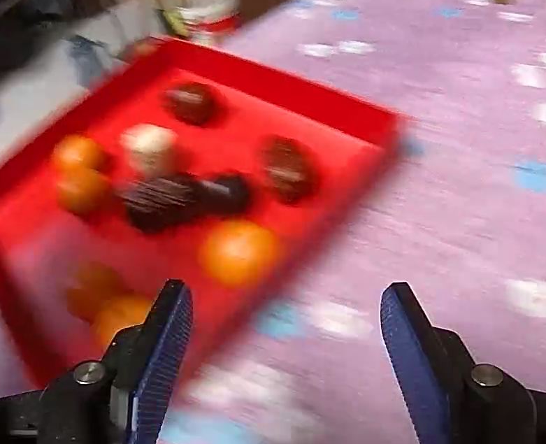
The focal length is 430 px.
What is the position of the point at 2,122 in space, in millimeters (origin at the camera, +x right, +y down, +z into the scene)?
(-1704, -581, 2254)

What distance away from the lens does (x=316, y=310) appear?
0.201m

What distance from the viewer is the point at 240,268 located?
7.54 inches

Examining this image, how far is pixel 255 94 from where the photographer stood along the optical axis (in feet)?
1.020

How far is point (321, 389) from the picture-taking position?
0.175 m

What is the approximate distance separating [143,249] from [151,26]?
2.377 m

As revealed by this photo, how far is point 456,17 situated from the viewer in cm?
35.4

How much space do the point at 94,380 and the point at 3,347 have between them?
0.195 m

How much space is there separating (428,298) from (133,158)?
194mm

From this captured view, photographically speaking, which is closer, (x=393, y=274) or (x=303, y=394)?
(x=303, y=394)

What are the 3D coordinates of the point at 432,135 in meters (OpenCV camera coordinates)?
(0.103, -0.054, 0.259)

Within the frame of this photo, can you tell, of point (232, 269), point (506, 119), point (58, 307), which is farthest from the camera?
point (506, 119)

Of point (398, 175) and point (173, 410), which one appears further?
point (398, 175)

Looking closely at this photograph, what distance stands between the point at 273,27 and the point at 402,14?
133 mm

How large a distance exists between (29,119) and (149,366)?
8.385 ft

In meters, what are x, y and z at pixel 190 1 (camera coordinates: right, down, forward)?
(-0.415, -1.077, 1.886)

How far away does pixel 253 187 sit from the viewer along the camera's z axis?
0.791 ft

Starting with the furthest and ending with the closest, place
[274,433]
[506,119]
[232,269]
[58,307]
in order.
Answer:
[506,119], [58,307], [232,269], [274,433]

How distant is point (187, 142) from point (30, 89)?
2.813m

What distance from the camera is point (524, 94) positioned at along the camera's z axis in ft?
0.859

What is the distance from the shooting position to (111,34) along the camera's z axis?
8.831ft

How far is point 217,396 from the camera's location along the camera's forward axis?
0.601 feet
